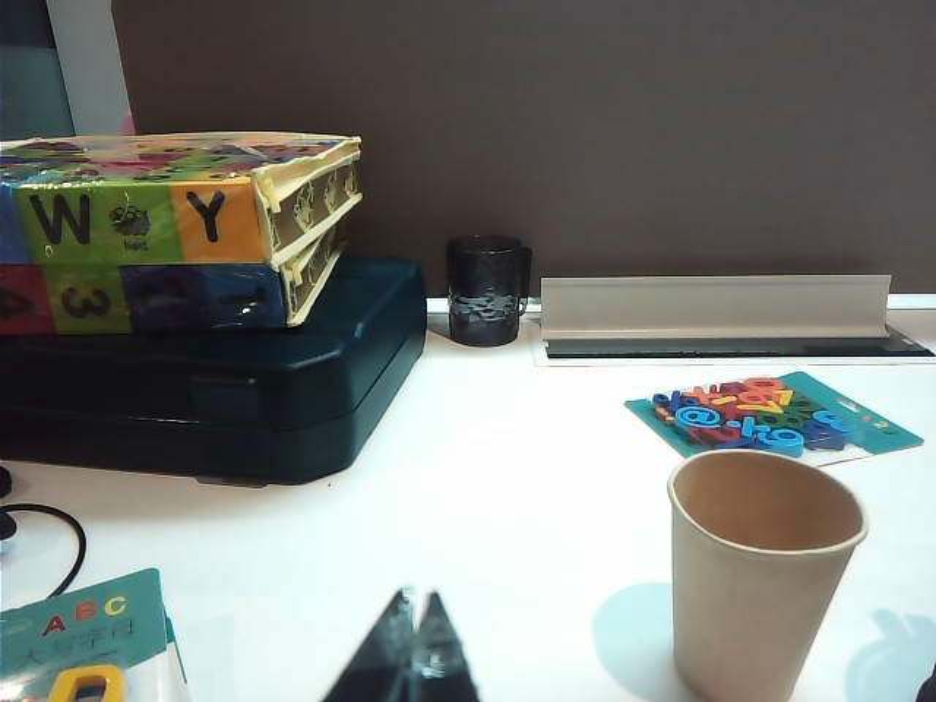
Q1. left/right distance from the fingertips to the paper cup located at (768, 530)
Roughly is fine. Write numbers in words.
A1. fourteen centimetres right

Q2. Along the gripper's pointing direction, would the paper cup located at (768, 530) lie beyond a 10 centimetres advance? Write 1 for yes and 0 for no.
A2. 1

